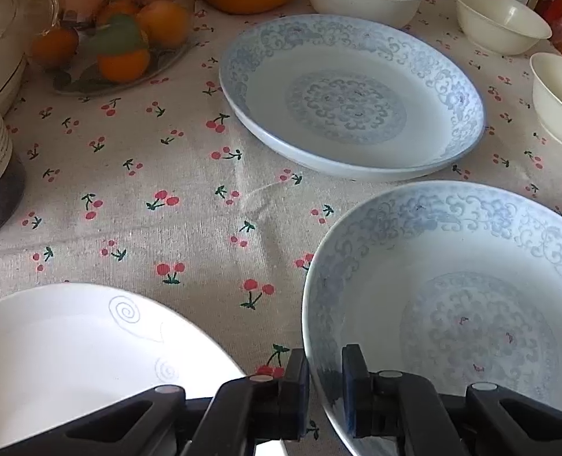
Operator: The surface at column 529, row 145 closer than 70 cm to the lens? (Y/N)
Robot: Y.
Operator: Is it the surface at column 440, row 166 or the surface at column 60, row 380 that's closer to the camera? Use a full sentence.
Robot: When the surface at column 440, row 166 and the surface at column 60, row 380 are compared by distance to the camera, the closer is the surface at column 60, row 380.
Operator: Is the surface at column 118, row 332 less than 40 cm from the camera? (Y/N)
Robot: Y.
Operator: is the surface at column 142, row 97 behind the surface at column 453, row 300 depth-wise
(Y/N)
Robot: Y.
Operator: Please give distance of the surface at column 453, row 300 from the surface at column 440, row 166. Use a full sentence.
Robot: Between the surface at column 453, row 300 and the surface at column 440, row 166, the distance is 7.5 cm.
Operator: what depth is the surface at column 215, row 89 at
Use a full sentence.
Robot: Seen from the camera, the surface at column 215, row 89 lies at a depth of 28.8 cm.
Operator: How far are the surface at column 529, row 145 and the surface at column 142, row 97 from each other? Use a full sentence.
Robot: The estimated distance from the surface at column 142, row 97 to the surface at column 529, row 145 is 29.1 cm.
